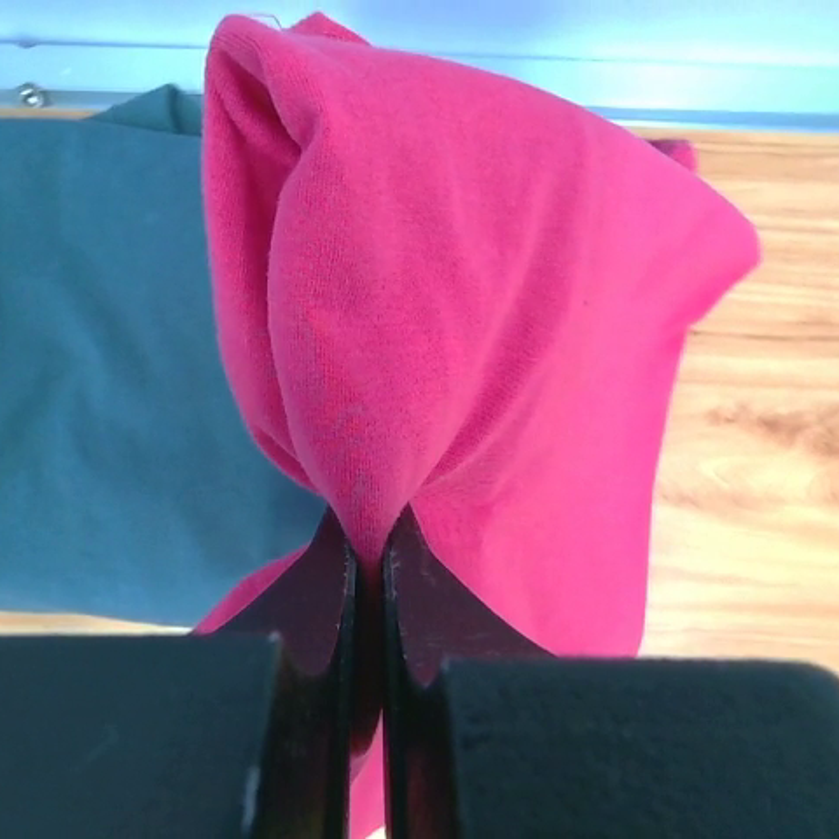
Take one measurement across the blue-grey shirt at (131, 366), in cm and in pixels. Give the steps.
Actual size ≈ 22.0 cm
Opposite edges: (131, 98), (131, 619)
Size in pixels = 619 - 98 = 521 px
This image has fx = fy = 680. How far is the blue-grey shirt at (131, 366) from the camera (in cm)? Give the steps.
Distance = focal length × actual size / size in pixels = 680 × 22.0 / 521 = 28.7 cm
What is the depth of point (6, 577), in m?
0.277
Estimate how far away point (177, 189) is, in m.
0.283
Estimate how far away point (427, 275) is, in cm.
14.1
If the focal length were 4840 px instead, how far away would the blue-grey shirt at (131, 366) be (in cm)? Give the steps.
Distance = focal length × actual size / size in pixels = 4840 × 22.0 / 521 = 204.4 cm
